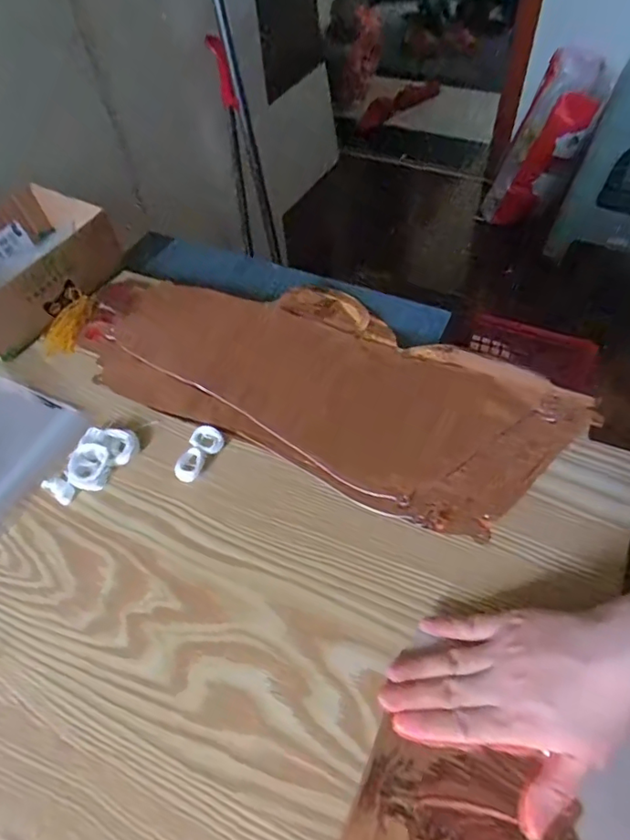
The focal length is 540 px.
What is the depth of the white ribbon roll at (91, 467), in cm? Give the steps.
Opposite edges: (88, 443), (88, 491)
Physical span ≈ 4.1 cm
Apparent span = 491 - 443 = 48 px
Distance from the camera = focal length * physical span / apparent span = 540 * 4.1 / 48 = 46.1 cm
